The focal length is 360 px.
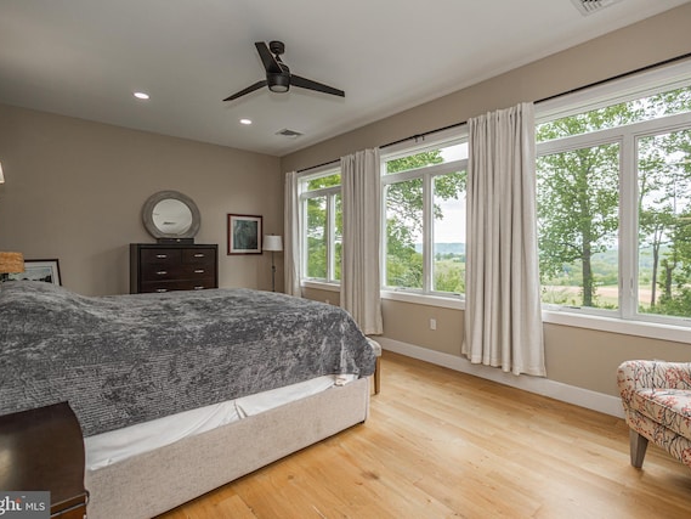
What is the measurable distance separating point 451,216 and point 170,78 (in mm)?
3097

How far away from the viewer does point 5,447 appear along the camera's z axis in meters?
1.10

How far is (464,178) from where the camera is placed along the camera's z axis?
3746mm

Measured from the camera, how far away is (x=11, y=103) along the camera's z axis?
410 centimetres

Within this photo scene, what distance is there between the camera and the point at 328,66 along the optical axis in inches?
128

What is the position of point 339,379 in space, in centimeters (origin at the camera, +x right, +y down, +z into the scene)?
(-4, 77, 233)

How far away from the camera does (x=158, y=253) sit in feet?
15.2

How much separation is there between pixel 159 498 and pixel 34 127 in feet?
15.1

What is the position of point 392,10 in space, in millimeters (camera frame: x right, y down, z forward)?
(329, -1711, 2486)

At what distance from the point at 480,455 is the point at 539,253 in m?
1.78

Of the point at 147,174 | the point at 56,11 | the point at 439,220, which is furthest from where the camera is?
the point at 147,174

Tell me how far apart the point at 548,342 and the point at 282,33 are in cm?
325

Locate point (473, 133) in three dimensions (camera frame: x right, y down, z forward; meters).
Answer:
(1.21, -1.19, 3.39)

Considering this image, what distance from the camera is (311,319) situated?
7.45 feet

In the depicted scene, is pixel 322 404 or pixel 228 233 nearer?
pixel 322 404

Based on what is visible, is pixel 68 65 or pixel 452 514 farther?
pixel 68 65

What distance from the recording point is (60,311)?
1646 mm

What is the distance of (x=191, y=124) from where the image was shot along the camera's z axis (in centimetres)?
477

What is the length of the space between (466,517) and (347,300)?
10.8 feet

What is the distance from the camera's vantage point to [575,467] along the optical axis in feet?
6.63

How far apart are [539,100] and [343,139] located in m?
2.67

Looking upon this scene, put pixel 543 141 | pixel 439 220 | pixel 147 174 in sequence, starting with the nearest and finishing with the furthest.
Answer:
pixel 543 141 < pixel 439 220 < pixel 147 174

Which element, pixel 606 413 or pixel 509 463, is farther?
pixel 606 413
